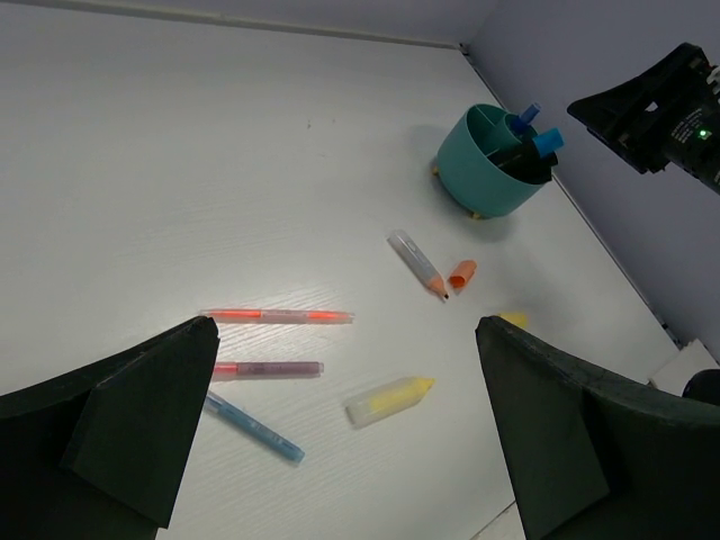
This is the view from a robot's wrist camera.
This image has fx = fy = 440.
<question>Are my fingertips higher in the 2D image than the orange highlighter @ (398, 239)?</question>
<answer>no</answer>
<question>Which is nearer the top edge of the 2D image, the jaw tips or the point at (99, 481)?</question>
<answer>the jaw tips</answer>
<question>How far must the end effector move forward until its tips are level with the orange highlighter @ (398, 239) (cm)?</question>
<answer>29.9</answer>
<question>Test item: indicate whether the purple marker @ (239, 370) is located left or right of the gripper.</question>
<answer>left</answer>
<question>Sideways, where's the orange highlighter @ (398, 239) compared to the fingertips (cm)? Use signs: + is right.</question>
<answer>5.1</answer>
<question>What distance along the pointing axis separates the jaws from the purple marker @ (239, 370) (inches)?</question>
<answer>3.7</answer>
